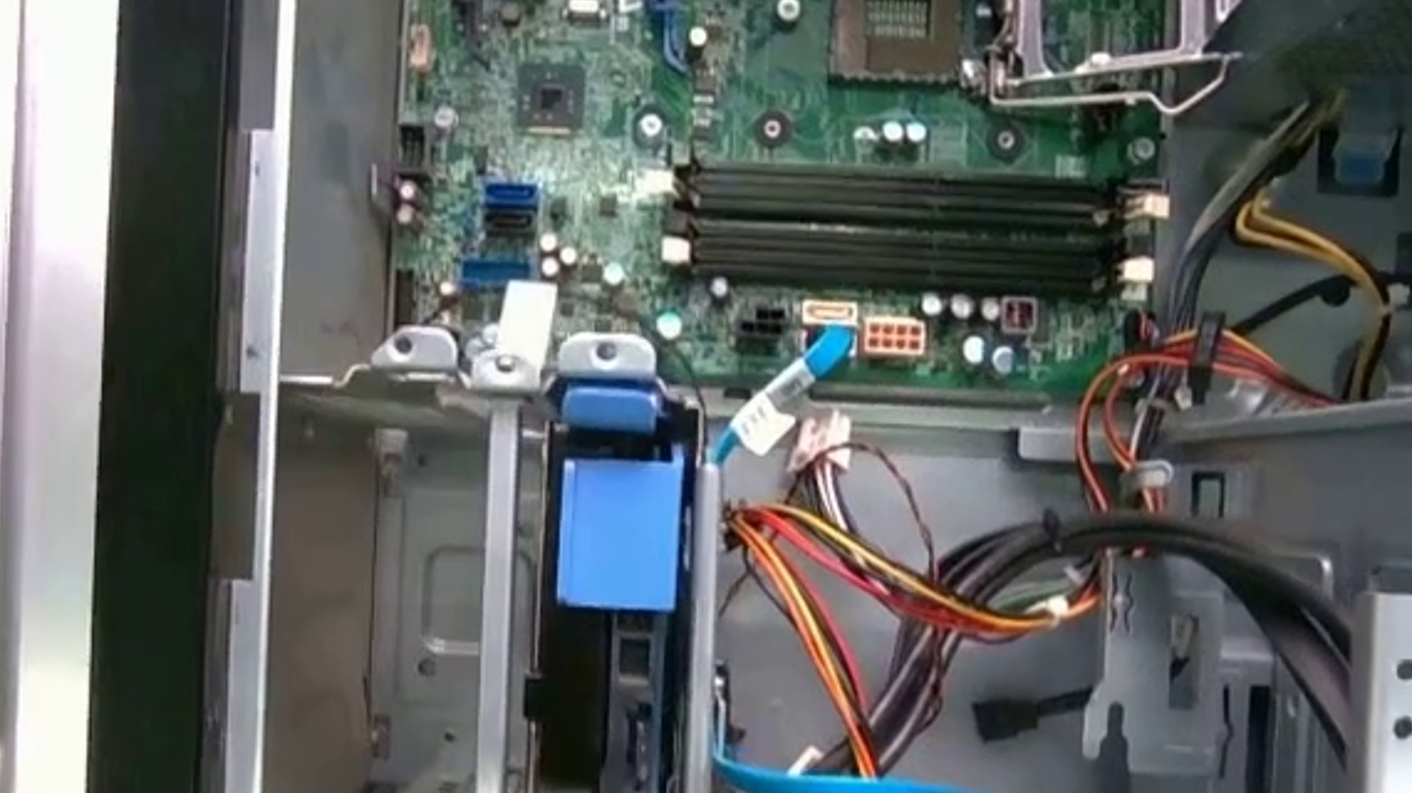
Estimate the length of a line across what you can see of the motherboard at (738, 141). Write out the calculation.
True size ≈ 24.2 cm
Edge pixels: (400, 141), (1158, 141)
Size in the image = 1158 - 400 = 758 px
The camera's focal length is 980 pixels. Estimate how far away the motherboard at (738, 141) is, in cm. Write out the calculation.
Distance from the camera = focal length · true size / size in the image = 980 · 24.2 / 758 = 31.3 cm
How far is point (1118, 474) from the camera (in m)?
0.31
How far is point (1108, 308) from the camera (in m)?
0.31
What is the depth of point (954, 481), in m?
0.32
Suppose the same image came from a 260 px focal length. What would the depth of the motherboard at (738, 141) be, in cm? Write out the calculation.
Distance from the camera = focal length · true size / size in the image = 260 · 24.2 / 758 = 8.3 cm
